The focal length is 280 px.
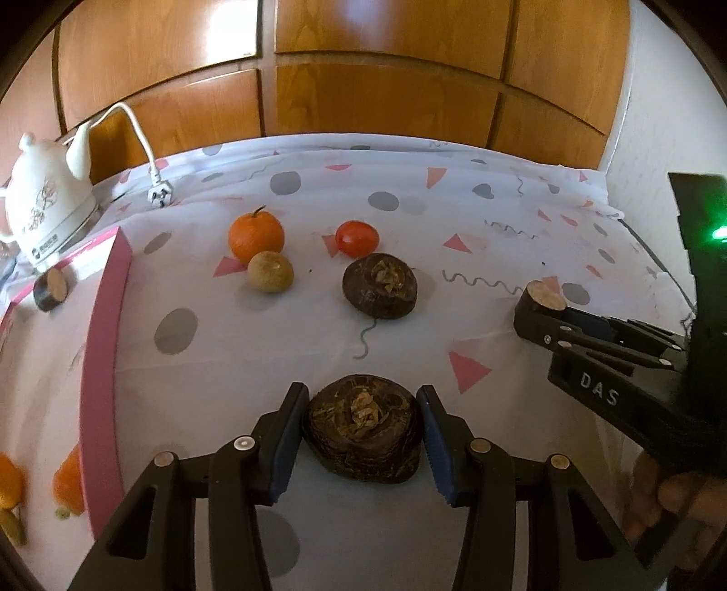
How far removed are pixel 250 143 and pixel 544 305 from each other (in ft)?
1.269

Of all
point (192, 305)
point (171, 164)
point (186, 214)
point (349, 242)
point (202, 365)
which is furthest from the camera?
point (171, 164)

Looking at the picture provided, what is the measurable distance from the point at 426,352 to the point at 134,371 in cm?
16.2

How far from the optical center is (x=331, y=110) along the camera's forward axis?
0.320m

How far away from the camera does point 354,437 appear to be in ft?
0.294

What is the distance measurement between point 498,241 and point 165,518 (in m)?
0.284

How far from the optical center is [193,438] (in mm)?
99

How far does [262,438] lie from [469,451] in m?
0.063

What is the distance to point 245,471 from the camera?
0.209 ft

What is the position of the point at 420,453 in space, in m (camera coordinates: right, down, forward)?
(0.023, 0.053, 0.097)

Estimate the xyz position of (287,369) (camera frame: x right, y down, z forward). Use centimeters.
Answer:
(-3.5, 2.5, 12.9)

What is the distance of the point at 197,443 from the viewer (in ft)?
0.322

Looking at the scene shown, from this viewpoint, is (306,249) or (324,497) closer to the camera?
(324,497)

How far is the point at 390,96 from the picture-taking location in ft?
1.037

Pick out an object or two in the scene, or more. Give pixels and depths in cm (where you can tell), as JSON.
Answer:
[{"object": "red tomato", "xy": [356, 238], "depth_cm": 18.2}, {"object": "table", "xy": [500, 217], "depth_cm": 26.3}, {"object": "pink-rimmed tray", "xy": [102, 363]}, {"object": "small tan fruit", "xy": [270, 272], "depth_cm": 15.1}, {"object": "white kettle", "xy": [46, 210]}]

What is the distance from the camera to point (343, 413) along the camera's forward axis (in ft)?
0.315

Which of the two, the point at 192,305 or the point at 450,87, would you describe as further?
the point at 450,87

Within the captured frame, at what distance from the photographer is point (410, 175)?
0.869 ft
